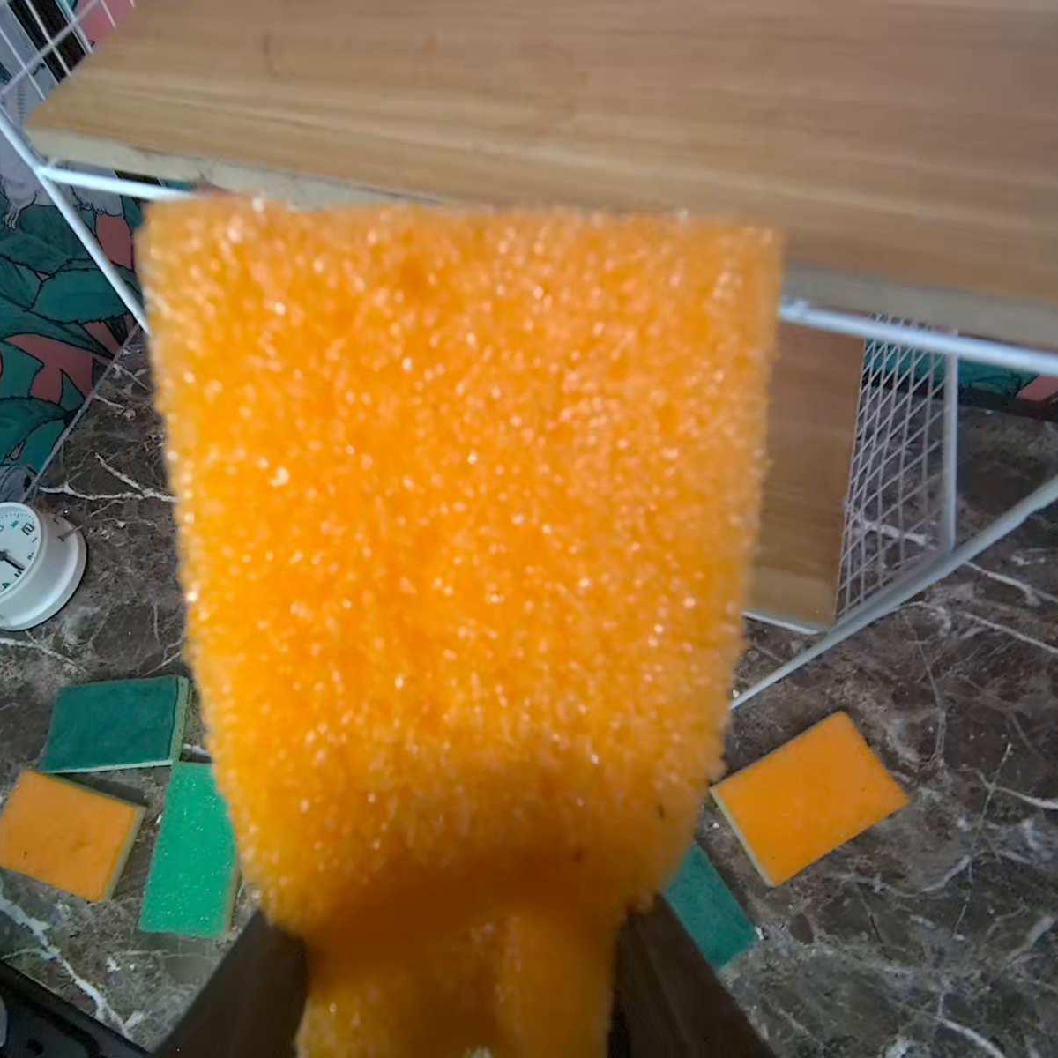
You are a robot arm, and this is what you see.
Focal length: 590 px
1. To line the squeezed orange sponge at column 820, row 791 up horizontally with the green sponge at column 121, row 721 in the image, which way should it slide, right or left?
Left.
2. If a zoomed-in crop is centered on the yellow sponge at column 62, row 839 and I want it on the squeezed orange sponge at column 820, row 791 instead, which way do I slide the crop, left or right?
Right.
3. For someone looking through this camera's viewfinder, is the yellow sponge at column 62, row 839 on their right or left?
Left.
